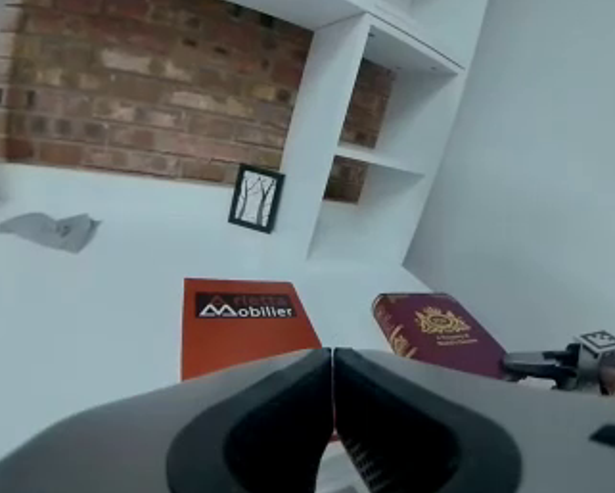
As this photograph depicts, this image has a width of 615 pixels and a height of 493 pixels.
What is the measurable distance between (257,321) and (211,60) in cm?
60.7

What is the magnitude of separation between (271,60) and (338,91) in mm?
296

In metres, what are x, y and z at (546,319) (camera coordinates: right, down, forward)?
(0.651, 0.220, 0.651)

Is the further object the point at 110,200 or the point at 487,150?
the point at 487,150

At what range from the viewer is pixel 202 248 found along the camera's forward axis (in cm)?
57.8

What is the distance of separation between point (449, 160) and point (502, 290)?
0.487 m

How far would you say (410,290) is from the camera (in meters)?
0.632

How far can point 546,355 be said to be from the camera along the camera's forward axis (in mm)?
324

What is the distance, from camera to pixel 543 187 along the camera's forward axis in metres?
0.655

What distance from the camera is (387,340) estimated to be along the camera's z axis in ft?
1.464

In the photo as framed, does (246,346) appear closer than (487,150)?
Yes

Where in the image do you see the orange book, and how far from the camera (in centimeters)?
[246,323], 37.4 centimeters

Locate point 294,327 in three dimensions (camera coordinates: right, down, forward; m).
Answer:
(-0.019, 0.110, 0.392)

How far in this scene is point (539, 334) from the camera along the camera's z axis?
667 millimetres

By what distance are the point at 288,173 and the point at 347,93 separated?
0.255 m

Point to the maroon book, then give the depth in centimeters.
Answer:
[437, 330], 41.4 centimeters

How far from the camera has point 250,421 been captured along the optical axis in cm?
6.9

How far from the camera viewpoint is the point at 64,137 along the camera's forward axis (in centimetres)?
55.2
